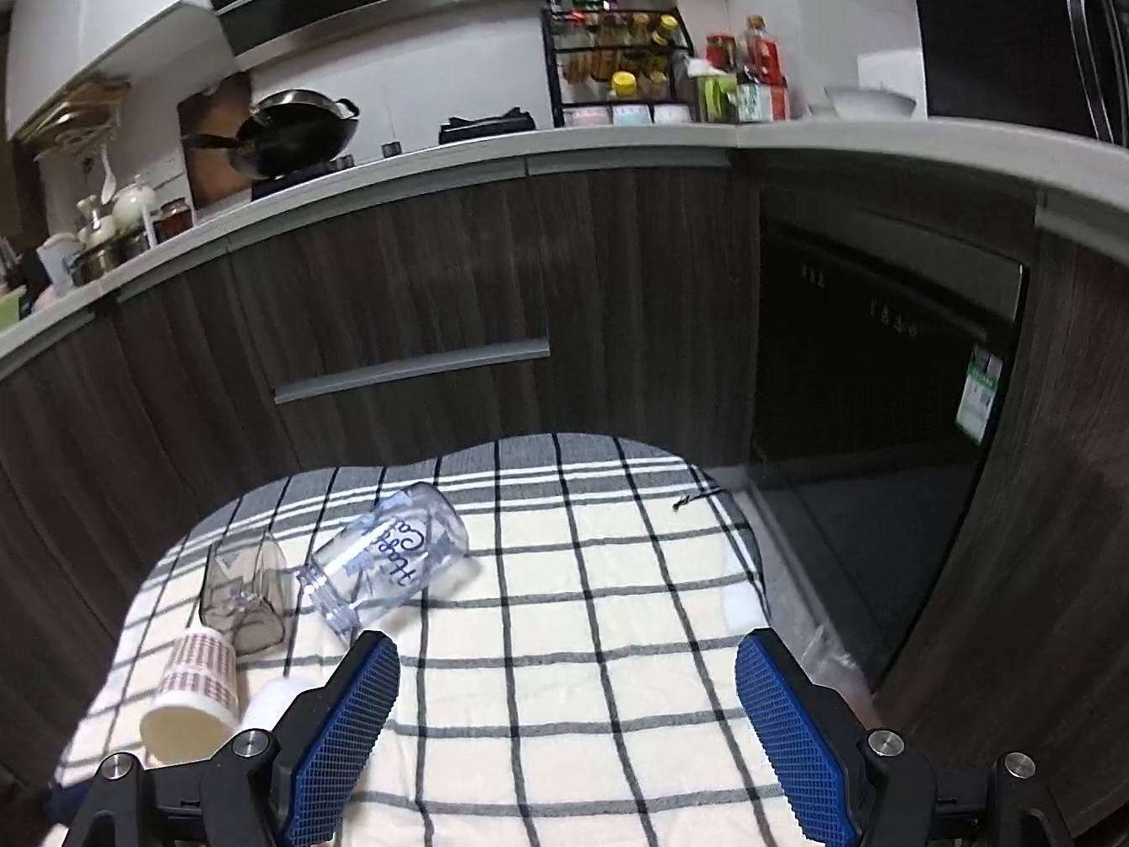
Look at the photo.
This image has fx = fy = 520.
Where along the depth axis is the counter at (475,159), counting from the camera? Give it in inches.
28.8 in
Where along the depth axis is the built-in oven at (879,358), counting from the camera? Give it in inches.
21.3 in
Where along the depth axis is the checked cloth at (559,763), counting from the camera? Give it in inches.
10.5 in
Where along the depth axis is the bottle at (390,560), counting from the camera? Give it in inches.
13.5 in
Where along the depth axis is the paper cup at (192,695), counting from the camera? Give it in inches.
9.4 in
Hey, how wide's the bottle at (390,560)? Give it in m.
0.073 m
